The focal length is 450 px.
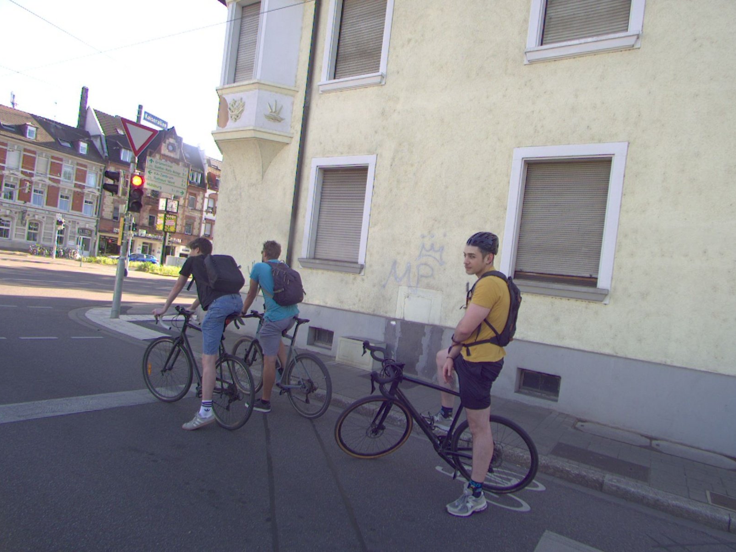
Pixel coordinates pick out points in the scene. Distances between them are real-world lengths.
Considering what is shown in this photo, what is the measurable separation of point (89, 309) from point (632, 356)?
1177 cm

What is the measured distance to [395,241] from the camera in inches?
309

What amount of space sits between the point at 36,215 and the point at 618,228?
198 feet

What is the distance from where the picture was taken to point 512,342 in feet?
10.5

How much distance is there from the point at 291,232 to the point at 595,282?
18.2 ft

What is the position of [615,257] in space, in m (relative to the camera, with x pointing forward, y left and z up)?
(5.90, -3.30, 0.23)

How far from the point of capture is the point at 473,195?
7096 mm

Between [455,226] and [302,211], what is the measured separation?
130 inches

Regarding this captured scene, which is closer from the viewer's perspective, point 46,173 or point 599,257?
point 599,257

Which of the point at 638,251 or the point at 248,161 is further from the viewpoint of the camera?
the point at 248,161

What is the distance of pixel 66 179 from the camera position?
53.8m

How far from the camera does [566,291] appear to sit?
610 centimetres

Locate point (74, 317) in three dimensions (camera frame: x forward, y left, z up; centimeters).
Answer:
(1018, 637, -88)

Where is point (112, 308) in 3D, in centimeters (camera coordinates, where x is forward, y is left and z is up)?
(1203, 657, -82)

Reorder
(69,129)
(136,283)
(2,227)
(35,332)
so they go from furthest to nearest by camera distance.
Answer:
(69,129)
(2,227)
(136,283)
(35,332)

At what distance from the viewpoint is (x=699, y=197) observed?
17.9ft

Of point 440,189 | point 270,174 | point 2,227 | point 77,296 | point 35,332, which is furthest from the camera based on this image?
point 2,227

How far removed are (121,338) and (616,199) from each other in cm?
848

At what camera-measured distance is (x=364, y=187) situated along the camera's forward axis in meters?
8.47

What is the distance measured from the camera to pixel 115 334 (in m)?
8.81

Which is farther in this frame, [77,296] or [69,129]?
[69,129]

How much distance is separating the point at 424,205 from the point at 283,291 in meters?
3.43

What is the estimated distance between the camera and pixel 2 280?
15.6 metres
